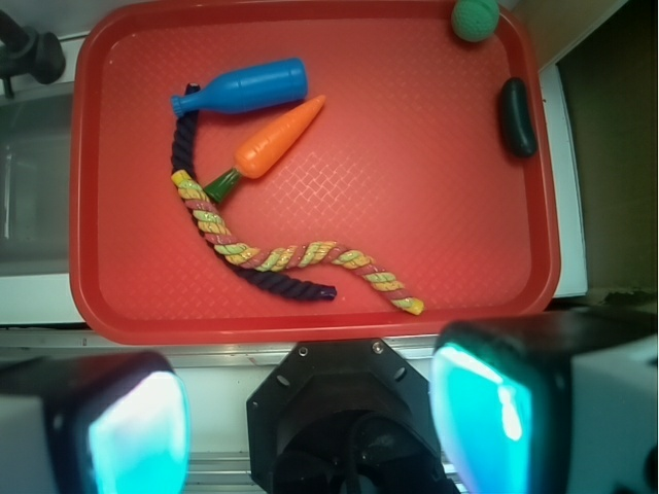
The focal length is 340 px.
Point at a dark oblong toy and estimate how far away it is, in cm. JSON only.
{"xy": [517, 117], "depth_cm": 27.3}
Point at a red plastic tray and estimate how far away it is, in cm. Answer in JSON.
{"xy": [432, 257], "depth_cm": 28.2}
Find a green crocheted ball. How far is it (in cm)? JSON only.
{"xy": [474, 18], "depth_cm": 26.8}
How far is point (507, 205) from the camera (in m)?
0.286
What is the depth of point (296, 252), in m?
0.269
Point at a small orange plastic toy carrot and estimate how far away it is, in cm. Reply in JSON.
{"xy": [275, 141], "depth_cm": 26.8}
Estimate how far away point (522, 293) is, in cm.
27.9
